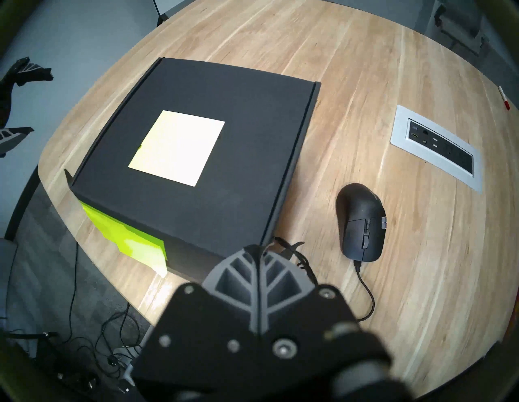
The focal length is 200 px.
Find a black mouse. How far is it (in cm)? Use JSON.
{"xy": [360, 221], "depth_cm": 27.2}
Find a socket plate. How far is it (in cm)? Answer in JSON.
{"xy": [436, 151], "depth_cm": 34.8}
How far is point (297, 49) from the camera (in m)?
0.465
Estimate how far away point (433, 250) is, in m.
0.285
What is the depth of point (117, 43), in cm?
137.4
